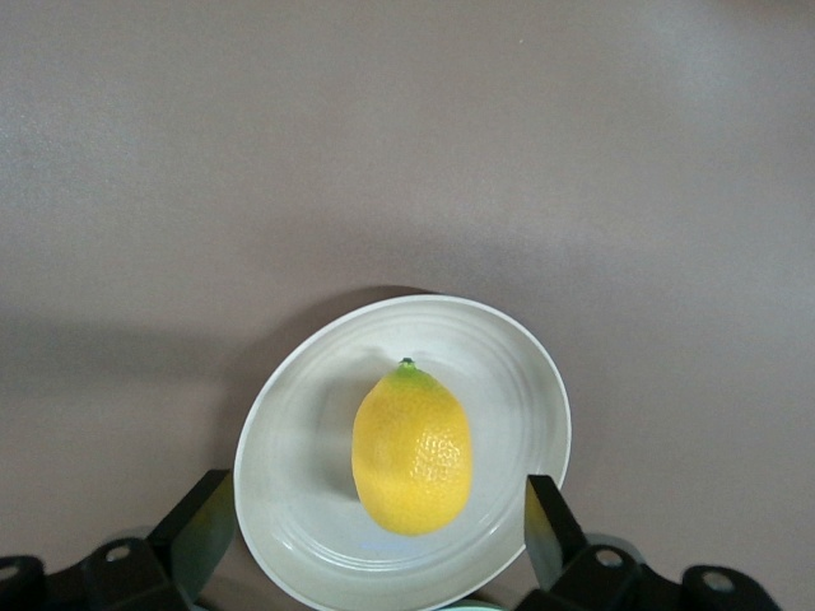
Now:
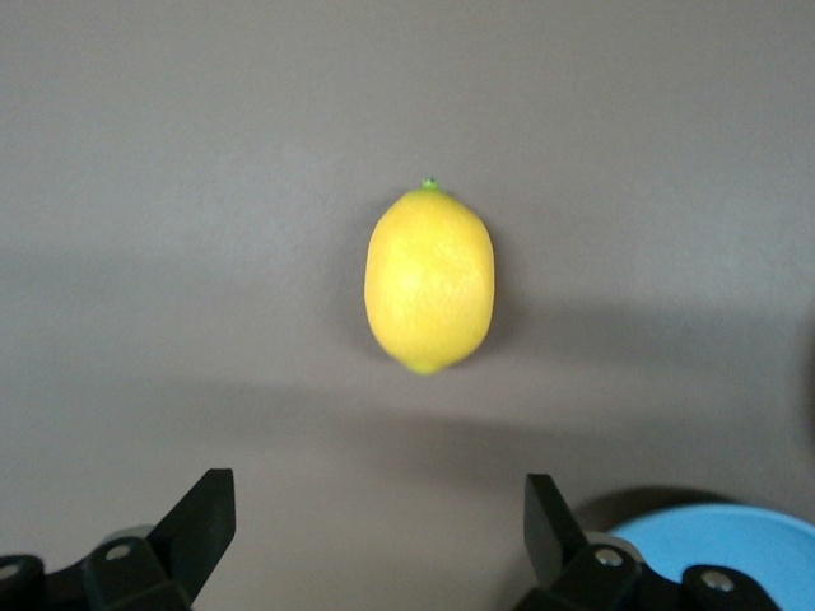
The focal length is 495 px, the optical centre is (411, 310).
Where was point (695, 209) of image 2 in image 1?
[70, 290]
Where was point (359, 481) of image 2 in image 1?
out of view
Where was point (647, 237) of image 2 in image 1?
[9, 319]
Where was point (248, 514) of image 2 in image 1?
out of view
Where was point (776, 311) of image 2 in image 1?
[174, 397]
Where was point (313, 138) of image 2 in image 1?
out of view
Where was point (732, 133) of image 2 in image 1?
[110, 208]
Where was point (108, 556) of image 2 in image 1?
on the gripper
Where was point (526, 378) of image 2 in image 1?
out of view
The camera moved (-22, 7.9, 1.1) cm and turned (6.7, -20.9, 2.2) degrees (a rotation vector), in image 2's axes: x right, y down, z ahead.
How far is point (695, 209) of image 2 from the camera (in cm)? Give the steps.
Same point in image 1: (70, 290)
Lens distortion: small
Without the rotation = (70, 290) rotated by (-6.7, 20.9, -2.2) degrees = (291, 355)
Disparity in x = 291 - 695 = -404 px
Pixels from centre = 291 - 411 = -120 px
Depth = (focal length * move right - pixels from centre * move ahead) / disparity = (495 * (-22) - (-120) * 1.1) / (-404) = (-10890 - (-132)) / (-404) = -10758 / (-404) = 26.6 cm
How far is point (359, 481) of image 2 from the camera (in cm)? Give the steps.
Same point in image 1: out of view, so can't triangulate
Estimated depth: about 28.3 cm
